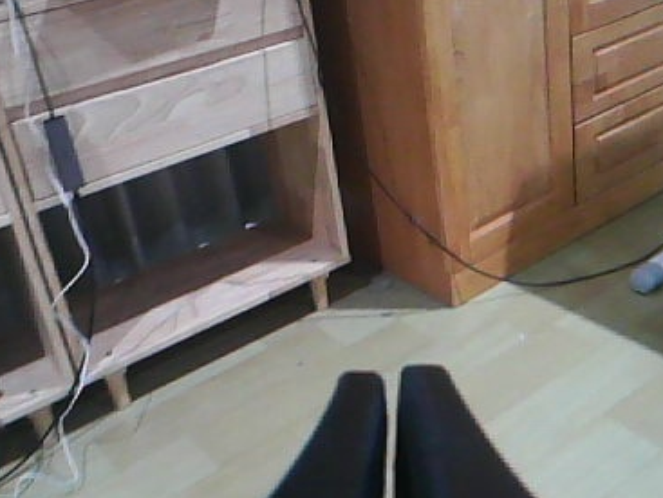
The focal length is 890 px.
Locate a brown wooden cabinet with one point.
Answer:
(503, 49)

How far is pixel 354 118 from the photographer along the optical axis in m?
1.87

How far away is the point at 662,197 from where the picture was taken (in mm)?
2165

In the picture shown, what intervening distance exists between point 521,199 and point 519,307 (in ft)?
0.77

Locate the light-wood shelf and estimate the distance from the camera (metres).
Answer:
[179,83], 1.542 metres

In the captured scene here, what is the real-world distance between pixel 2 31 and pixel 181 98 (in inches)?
12.04

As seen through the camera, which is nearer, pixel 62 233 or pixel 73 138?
pixel 73 138

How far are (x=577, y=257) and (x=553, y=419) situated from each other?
56.3 centimetres

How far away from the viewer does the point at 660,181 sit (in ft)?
7.15

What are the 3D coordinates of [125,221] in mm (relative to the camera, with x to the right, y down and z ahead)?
(-442, -61, 1968)

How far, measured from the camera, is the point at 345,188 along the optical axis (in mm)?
2018

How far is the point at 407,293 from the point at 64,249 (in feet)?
2.32

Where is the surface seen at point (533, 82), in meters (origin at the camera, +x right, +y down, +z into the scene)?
(0.412, -0.341, 1.793)

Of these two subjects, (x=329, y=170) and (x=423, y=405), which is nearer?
(x=423, y=405)

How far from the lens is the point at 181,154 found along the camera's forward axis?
1.59 m

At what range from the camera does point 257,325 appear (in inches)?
75.56

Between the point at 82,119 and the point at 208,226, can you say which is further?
the point at 208,226

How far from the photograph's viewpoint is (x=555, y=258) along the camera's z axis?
198.1 cm

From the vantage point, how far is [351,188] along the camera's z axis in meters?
2.00
